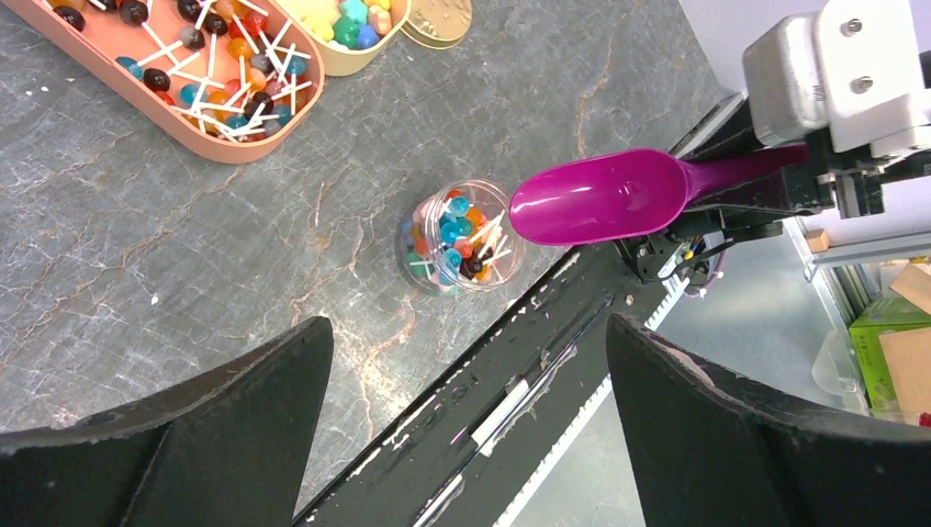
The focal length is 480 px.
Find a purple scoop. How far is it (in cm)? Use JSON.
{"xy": [612, 197], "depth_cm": 33.8}
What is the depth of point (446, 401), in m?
0.372
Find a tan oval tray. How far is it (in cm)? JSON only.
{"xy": [108, 32], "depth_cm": 27.9}
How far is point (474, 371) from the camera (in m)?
0.390
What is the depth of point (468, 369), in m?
0.387
